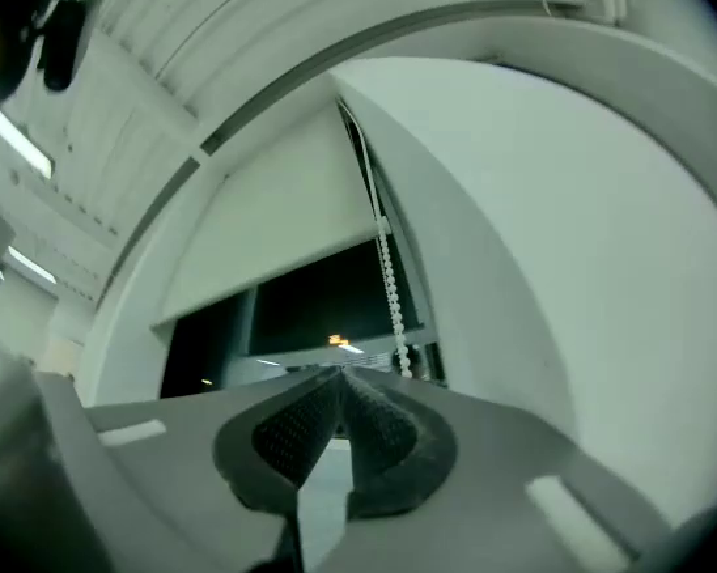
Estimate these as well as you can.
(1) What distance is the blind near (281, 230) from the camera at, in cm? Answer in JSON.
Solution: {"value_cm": 34.4}
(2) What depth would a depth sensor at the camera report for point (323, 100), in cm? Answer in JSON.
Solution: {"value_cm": 63.5}
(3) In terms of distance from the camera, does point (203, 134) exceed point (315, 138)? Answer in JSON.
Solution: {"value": true}
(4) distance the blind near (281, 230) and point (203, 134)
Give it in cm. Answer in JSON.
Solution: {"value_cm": 102.2}
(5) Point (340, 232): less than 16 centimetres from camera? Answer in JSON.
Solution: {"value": false}
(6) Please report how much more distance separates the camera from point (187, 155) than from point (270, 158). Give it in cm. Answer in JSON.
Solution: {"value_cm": 13.8}
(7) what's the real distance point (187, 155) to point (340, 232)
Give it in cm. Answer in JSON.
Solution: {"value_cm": 123.6}
